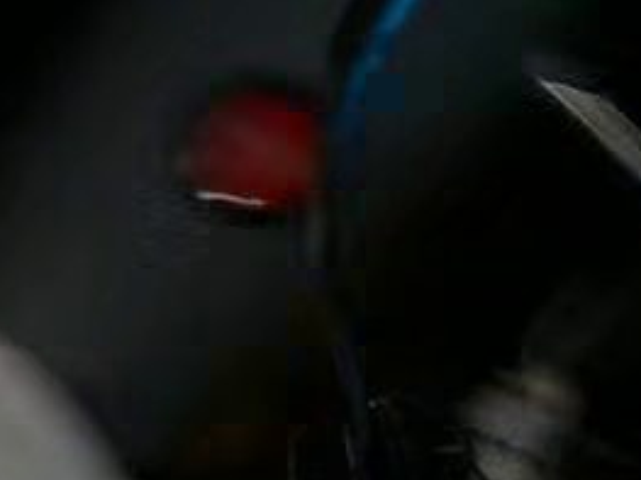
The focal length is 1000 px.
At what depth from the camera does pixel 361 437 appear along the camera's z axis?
9.3cm

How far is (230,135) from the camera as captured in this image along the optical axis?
31.7cm

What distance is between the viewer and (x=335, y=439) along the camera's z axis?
0.093 metres

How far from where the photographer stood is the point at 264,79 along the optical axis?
316 mm

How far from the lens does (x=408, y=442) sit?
0.090 m

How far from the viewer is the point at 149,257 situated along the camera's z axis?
0.337m

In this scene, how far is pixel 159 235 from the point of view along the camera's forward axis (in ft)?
1.095
